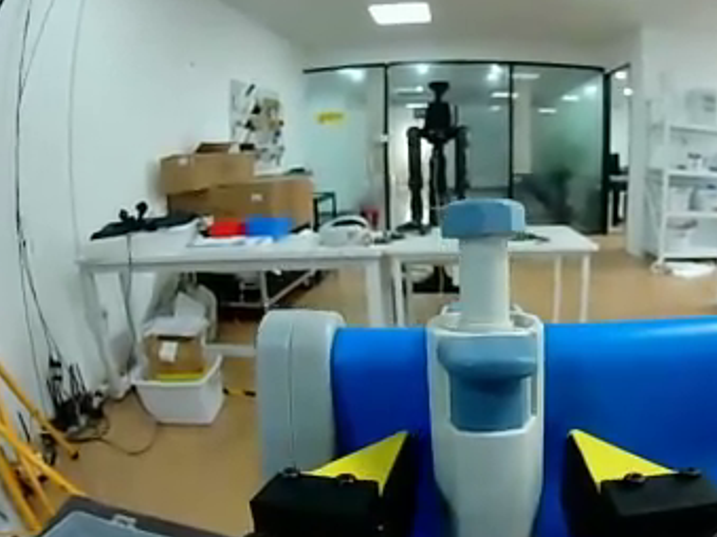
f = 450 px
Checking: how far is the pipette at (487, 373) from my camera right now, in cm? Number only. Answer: 7.5
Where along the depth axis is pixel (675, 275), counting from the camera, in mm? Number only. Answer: 3282
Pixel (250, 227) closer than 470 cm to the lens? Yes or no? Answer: Yes
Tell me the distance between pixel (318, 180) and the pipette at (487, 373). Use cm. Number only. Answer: 598.2
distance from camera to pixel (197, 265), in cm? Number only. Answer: 171.1
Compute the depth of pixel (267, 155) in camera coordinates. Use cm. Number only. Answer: 468.8
